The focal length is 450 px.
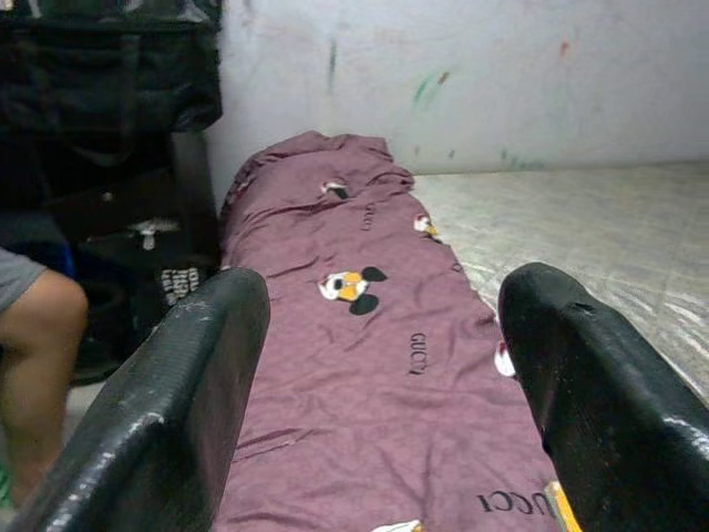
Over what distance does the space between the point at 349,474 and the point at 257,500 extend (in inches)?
3.95

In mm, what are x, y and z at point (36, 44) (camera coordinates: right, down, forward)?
(-617, -423, 870)

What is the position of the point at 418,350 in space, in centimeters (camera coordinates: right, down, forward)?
(9.1, 12.9, 68.1)

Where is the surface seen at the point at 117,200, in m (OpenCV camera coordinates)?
(-0.550, -0.149, 1.035)

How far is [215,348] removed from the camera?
0.068 meters

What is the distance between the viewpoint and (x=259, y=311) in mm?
101

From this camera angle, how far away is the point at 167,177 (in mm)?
1036

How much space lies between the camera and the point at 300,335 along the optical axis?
28.74 inches

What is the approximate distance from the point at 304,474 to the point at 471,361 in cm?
28.6

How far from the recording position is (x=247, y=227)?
1061mm

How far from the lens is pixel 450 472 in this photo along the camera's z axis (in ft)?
1.549

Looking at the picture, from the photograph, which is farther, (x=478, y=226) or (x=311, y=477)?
(x=478, y=226)

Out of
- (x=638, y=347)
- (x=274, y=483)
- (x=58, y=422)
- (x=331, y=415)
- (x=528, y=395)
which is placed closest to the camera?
(x=638, y=347)

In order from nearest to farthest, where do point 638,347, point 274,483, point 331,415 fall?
point 638,347 → point 274,483 → point 331,415

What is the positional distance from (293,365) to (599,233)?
0.836m

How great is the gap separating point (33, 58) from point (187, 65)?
0.281m

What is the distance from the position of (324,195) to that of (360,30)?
1.720ft

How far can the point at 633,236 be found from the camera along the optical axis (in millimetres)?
1080

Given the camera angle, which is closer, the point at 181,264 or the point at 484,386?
the point at 484,386

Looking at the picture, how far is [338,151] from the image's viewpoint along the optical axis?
1342 mm

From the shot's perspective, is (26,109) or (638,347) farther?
(26,109)

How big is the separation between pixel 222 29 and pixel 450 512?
1287mm

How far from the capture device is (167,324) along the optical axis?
72 millimetres
